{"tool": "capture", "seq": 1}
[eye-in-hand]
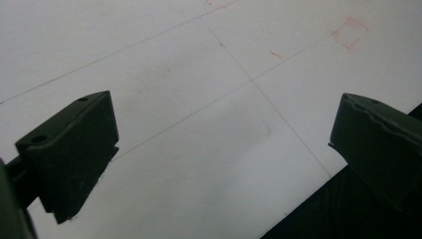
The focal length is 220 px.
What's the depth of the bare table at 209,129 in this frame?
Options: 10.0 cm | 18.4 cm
18.4 cm
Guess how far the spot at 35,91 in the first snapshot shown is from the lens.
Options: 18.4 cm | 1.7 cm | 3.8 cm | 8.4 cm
18.4 cm
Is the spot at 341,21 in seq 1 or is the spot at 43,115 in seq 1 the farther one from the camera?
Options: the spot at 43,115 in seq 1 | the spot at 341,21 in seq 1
the spot at 341,21 in seq 1
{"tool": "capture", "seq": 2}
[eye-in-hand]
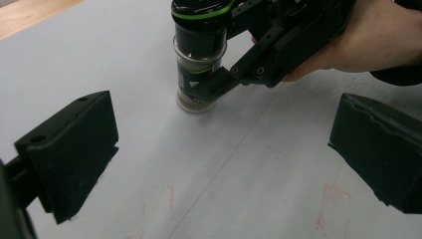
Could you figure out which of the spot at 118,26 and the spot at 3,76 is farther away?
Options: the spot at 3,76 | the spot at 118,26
the spot at 118,26
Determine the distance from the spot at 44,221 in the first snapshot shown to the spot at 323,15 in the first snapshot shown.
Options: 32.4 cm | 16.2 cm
32.4 cm
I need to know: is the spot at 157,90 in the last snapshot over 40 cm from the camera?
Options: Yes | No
No
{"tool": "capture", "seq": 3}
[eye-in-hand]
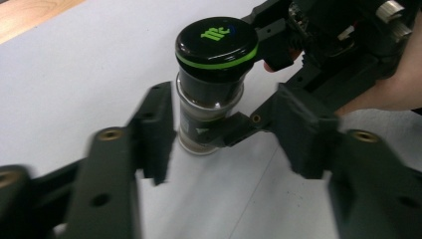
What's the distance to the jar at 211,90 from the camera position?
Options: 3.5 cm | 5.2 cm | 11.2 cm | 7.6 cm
11.2 cm
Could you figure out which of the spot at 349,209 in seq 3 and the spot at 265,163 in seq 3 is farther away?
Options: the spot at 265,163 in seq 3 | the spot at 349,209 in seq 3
the spot at 265,163 in seq 3
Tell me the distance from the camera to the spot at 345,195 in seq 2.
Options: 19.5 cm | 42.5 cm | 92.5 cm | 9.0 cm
19.5 cm
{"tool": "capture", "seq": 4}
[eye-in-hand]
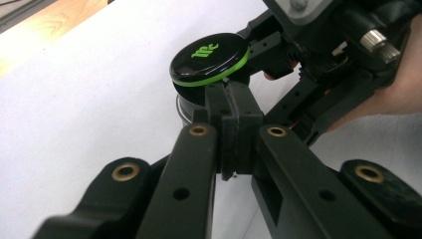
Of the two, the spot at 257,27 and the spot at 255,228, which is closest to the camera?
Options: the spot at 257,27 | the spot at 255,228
the spot at 257,27
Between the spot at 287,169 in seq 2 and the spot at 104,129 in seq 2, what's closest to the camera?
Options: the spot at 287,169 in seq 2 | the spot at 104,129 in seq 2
the spot at 104,129 in seq 2
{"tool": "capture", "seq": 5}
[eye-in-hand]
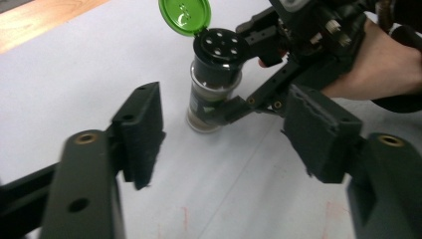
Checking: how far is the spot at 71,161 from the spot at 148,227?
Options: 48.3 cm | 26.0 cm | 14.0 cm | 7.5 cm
14.0 cm
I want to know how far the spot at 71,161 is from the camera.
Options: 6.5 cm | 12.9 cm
6.5 cm
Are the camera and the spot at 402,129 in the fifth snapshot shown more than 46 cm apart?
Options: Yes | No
No
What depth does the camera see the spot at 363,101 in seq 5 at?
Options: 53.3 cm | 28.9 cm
28.9 cm
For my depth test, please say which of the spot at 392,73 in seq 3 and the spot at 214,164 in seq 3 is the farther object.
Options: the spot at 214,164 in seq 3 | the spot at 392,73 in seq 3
the spot at 214,164 in seq 3
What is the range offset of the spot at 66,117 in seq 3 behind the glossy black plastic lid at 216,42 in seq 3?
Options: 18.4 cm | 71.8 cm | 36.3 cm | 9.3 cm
9.3 cm
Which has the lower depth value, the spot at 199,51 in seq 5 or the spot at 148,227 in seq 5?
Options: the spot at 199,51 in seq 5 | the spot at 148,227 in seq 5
the spot at 199,51 in seq 5
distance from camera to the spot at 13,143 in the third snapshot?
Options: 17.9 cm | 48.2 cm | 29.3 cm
17.9 cm
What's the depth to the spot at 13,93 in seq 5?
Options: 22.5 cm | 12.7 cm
22.5 cm
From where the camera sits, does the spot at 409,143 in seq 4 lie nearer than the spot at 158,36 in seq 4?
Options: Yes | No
Yes
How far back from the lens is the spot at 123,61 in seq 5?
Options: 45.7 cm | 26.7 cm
26.7 cm
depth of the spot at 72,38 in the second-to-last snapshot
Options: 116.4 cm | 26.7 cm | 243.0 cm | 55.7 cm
26.7 cm
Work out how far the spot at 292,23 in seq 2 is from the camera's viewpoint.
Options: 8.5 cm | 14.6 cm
14.6 cm
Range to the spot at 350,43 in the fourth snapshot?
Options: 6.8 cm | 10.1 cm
10.1 cm
